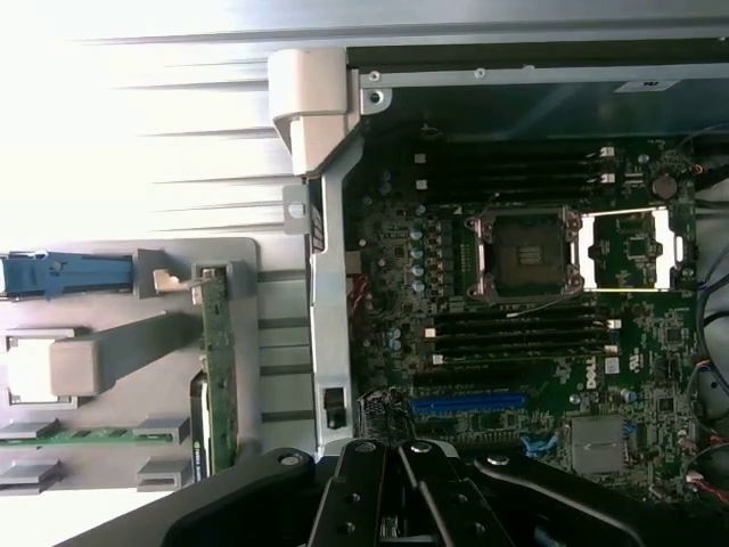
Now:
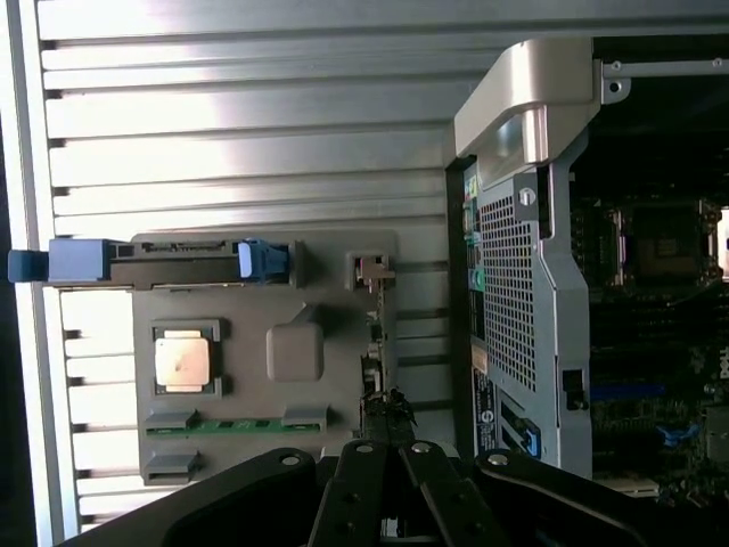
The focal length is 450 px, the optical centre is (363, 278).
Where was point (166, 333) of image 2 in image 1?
[20, 342]
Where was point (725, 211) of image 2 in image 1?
[585, 219]
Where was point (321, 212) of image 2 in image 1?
[183, 220]
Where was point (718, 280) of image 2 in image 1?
[581, 289]
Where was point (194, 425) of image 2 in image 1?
[48, 435]
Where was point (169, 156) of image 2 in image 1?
[29, 164]
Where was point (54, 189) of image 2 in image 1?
out of view
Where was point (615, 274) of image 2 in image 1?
[476, 282]
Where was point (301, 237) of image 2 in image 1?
[161, 246]
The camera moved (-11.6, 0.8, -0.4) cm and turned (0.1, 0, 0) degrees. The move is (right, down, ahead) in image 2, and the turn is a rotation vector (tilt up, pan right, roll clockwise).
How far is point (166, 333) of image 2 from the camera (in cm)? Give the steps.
Same point in image 1: (20, 342)
Lens distortion: small
With the camera's turn undone = (20, 342) rotated by (-0.1, 0, 0) degrees = (20, 343)
Shift in x = 20 - 166 = -146 px
Pixels from centre = 20 - 363 = -343 px
Depth = (focal length · move right - pixels from centre · move ahead) / shift = (450 · (-11.6) - (-343) · (-0.4)) / (-146) = (-5220 - 137.2) / (-146) = -5357.2 / (-146) = 36.7 cm
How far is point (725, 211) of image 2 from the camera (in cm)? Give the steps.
Same point in image 1: (585, 219)
Lens distortion: small
With the camera's turn undone = (585, 219) rotated by (-0.1, 0, 0) degrees = (585, 220)
Shift in x = 585 - 725 = -140 px
Pixels from centre = 585 - 363 = 222 px
Depth = (focal length · move right - pixels from centre · move ahead) / shift = (450 · (-11.6) - 222 · (-0.4)) / (-140) = (-5220 - (-88.8)) / (-140) = -5131.2 / (-140) = 36.7 cm
